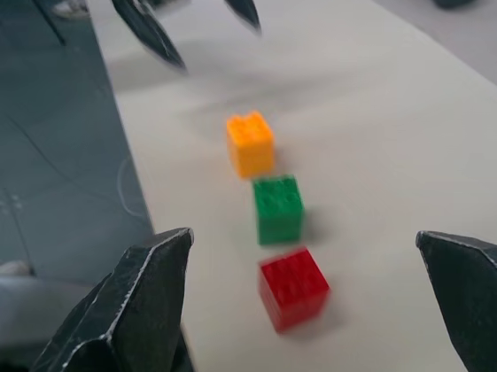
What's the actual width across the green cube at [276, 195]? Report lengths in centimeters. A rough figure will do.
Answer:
Approx. 3 centimeters
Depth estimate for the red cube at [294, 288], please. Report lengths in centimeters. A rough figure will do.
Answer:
Approx. 20 centimeters
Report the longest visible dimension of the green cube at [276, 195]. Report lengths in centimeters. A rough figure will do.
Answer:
Approx. 5 centimeters
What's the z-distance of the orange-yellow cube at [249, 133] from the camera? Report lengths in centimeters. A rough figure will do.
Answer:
Approx. 27 centimeters
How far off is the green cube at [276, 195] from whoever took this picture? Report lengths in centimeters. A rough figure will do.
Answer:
Approx. 24 centimeters
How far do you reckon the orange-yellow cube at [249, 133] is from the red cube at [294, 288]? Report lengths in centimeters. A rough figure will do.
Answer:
Approx. 13 centimeters
